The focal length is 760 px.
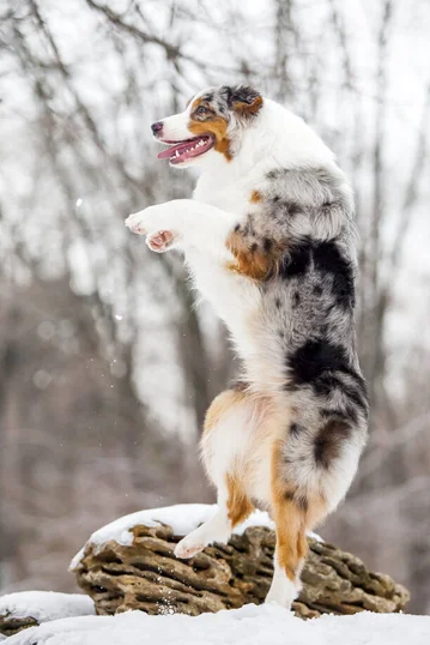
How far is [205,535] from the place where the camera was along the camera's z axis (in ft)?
15.2

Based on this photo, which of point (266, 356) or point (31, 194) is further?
point (31, 194)

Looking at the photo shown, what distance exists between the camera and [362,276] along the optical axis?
1188 centimetres

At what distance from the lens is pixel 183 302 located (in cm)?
1167

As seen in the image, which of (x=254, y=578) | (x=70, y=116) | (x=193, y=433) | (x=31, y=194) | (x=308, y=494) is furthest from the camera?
(x=31, y=194)

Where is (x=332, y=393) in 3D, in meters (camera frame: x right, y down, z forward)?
(0.67, 0.41, 4.33)

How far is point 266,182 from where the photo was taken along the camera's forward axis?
14.8 feet

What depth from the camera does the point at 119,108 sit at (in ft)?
32.4

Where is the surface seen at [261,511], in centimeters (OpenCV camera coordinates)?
(33, 134, 540)

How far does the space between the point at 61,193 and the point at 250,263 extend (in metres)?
12.5

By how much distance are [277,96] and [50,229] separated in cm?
1212

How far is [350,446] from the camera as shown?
433 centimetres

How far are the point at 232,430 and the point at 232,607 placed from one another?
123 centimetres

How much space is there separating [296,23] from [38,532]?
45.5ft

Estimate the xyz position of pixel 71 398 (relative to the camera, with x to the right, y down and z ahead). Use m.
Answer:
(-4.47, 2.37, 23.63)

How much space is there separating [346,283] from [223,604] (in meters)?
2.18

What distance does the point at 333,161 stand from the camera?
489 cm

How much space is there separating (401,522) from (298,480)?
33.7 ft

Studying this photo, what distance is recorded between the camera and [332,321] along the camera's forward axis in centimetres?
443

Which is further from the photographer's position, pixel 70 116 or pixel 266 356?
pixel 70 116

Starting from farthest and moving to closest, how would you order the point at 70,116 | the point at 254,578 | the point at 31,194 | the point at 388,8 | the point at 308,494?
the point at 31,194 > the point at 388,8 > the point at 70,116 > the point at 254,578 > the point at 308,494

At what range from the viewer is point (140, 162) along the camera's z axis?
1156 cm
